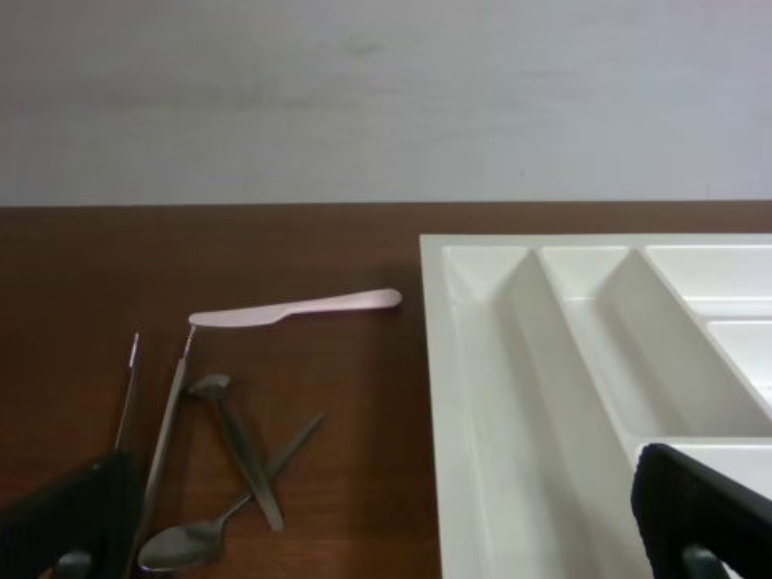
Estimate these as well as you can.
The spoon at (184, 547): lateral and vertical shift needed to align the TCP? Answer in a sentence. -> The gripper is lined up with the spoon at (184, 547) once it moves 10.4 centimeters to the left and 15.7 centimeters down.
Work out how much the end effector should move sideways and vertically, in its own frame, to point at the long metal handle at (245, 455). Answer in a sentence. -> To center the long metal handle at (245, 455) on the tool axis, the gripper moves 8.6 centimeters to the left and 15.0 centimeters down.
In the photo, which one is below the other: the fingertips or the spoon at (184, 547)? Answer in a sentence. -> In the photo, the spoon at (184, 547) is below the fingertips.
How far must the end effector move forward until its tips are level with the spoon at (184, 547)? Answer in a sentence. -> To be level with the spoon at (184, 547), the gripper must still advance 10.5 centimeters.
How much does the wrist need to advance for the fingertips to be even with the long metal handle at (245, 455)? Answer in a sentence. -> Moving straight along its axis, the tool tip reaches the level of the long metal handle at (245, 455) after 16.2 centimeters.
